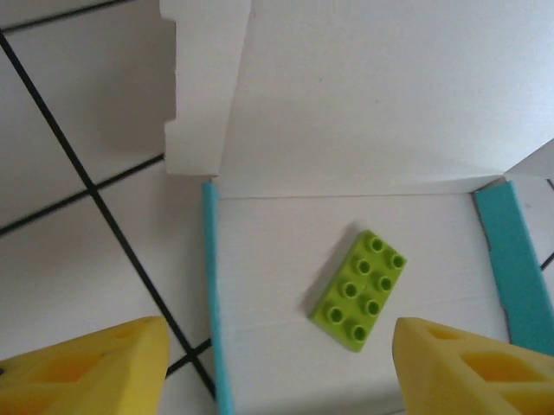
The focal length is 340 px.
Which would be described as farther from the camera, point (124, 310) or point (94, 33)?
point (94, 33)

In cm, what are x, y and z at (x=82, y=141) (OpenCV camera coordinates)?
(-10.4, -3.7, 18.3)

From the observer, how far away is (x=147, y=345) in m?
0.080

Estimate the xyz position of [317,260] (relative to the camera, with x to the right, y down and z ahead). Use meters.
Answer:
(0.025, 0.031, 0.205)

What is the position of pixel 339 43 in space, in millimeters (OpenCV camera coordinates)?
(22, -56, 114)

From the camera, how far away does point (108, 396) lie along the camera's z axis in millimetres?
63

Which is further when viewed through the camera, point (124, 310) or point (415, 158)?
point (415, 158)

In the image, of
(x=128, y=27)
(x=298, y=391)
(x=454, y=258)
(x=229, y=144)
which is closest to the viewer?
(x=229, y=144)

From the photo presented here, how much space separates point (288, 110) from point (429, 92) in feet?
0.199

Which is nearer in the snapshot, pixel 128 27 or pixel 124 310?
pixel 124 310

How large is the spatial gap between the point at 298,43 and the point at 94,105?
5.22 inches

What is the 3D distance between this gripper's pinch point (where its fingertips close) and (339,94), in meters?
0.095

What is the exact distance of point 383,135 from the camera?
167 millimetres

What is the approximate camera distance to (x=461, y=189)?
245mm

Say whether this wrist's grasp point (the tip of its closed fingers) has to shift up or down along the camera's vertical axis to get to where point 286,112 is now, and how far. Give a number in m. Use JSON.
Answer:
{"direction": "up", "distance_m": 0.074}

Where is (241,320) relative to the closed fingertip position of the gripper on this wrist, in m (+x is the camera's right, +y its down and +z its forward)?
(-0.019, 0.026, 0.091)

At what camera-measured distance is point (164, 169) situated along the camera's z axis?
7.55 inches

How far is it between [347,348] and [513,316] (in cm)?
12.4

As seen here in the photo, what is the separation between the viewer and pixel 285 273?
0.198 meters

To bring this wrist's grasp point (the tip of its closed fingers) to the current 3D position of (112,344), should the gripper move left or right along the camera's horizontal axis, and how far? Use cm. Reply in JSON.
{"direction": "left", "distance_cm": 3.7}

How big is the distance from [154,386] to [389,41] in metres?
0.127

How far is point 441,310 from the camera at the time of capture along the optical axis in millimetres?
222

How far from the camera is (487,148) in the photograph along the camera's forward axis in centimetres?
19.6

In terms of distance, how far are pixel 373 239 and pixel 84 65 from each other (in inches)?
7.67

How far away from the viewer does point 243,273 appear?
191 mm

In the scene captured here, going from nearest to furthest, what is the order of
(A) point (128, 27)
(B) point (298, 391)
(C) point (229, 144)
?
(C) point (229, 144), (B) point (298, 391), (A) point (128, 27)

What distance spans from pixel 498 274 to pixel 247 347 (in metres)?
0.183
